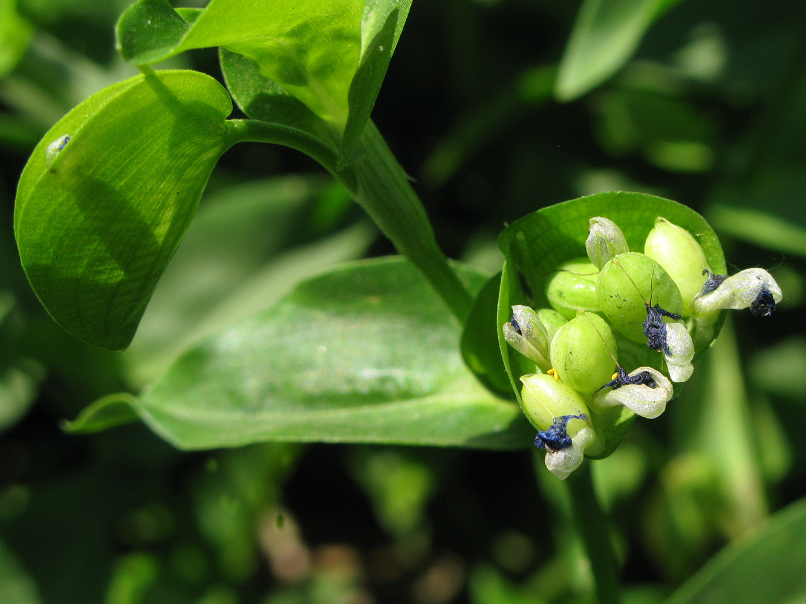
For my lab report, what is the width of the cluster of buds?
About 1.6 cm.

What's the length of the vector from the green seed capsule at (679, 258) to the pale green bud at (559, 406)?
About 1.4 cm.

